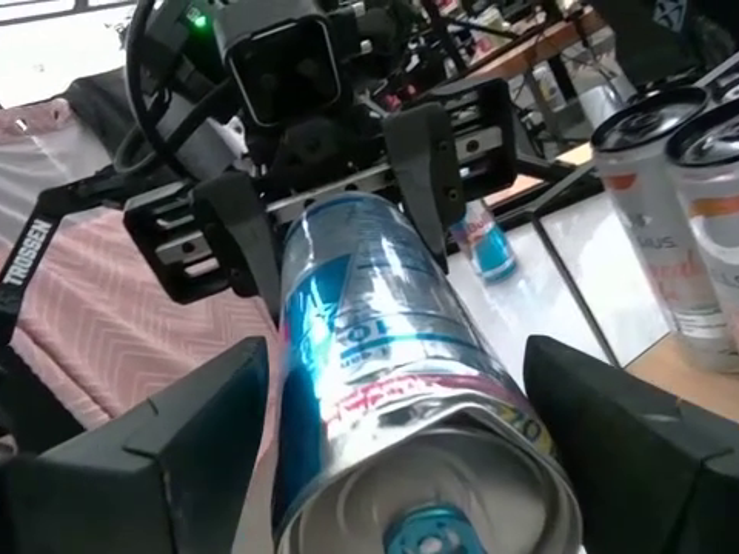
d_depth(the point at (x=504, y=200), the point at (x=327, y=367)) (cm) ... 63.1
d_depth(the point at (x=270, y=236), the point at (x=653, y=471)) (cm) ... 13.1
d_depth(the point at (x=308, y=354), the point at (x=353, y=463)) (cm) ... 2.5
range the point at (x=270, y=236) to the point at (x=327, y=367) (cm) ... 12.5
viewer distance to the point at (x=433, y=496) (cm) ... 7.6
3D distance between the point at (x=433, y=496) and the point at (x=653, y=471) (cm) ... 3.1
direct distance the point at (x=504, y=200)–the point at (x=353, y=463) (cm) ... 69.0
